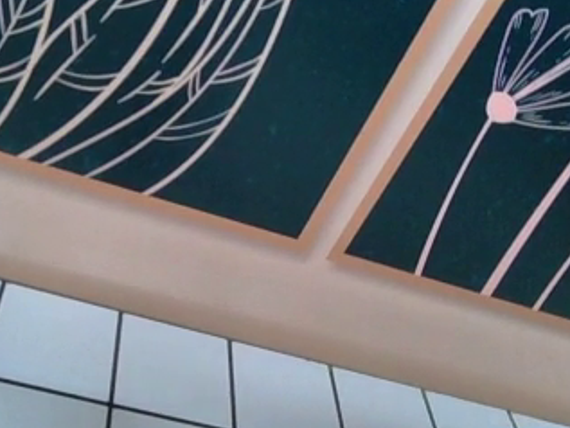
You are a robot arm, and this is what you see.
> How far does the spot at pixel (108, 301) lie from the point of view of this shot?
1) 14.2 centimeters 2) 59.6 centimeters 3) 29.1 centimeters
2
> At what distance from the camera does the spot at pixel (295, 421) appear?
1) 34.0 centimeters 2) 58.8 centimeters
2
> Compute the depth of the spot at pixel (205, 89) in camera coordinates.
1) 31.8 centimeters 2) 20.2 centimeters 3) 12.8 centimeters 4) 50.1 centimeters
4
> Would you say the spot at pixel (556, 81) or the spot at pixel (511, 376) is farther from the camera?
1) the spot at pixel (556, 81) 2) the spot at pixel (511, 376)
2
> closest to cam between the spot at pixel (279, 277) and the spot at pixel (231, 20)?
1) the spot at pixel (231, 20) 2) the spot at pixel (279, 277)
1
